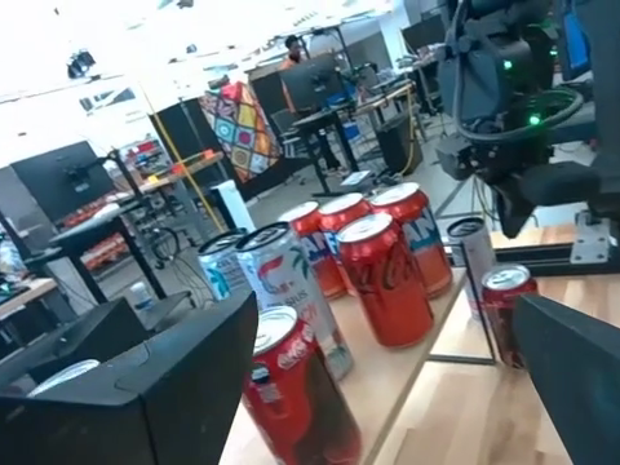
Input: Distance check: which is farther from the gripper's fingertips, the silver can at x=271, y=256 or the red cola can at x=295, y=402?
Output: silver can
Input: If I nudge the gripper to the left, will it move toward the dark red can at x=509, y=282? (yes/no)
Output: No.
Input: To reach the dark red can at x=509, y=282, which vertical direction in the picture must the red cola can at x=295, y=402 travel?
Output: up
Input: In this wrist-camera image, is the red cola can at x=295, y=402 closer to the camera than the dark red can at x=509, y=282 or farther from it?
Output: closer
